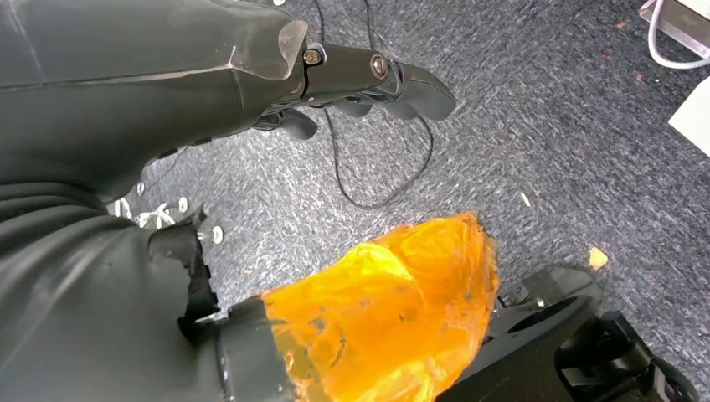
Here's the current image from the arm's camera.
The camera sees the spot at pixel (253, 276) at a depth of 92 cm.
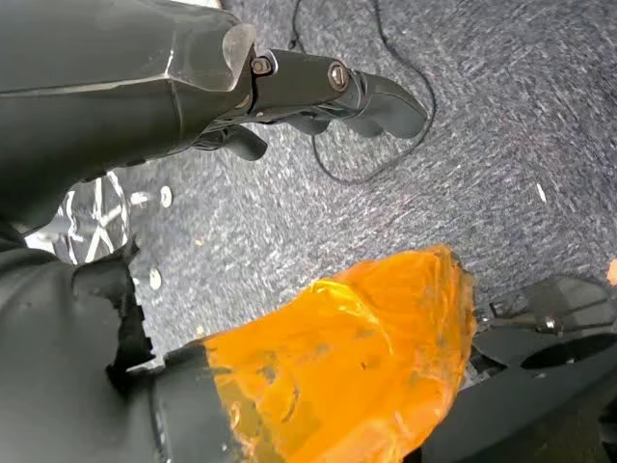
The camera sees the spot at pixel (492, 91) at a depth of 58 cm.
